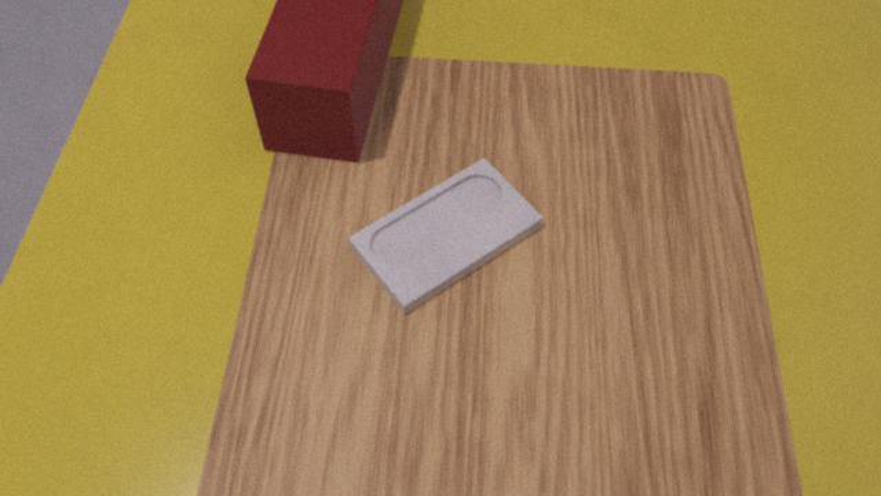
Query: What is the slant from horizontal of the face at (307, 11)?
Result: 0°.
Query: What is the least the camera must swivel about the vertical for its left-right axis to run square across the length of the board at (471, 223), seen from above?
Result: 52°.
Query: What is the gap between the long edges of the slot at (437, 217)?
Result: 30 millimetres.
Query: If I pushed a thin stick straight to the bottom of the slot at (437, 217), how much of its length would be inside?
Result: 4 millimetres.
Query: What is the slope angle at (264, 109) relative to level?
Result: 90°.
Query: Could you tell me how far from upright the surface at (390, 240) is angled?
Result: 90°.
